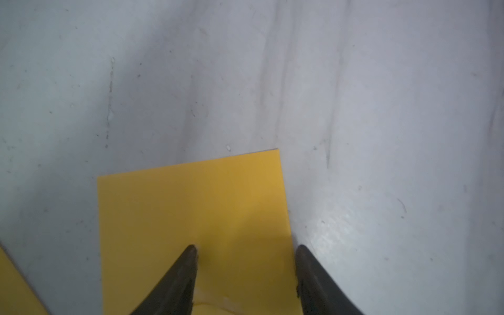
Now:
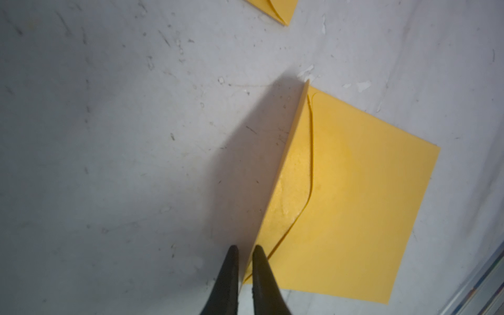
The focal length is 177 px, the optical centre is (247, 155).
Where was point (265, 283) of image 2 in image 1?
on the gripper
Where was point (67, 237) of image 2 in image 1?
out of view
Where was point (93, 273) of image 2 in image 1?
out of view
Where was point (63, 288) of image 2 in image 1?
out of view
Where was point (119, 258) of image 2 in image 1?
out of view
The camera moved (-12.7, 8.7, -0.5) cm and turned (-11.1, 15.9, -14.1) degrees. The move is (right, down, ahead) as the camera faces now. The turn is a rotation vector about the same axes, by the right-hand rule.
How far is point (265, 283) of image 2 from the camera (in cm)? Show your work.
In image 1: it moves with the camera, so can't triangulate
Depth by eye ≈ 6.8 cm
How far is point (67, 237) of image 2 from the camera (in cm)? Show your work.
In image 1: out of view, so can't triangulate
Depth by eye ≈ 8.0 cm
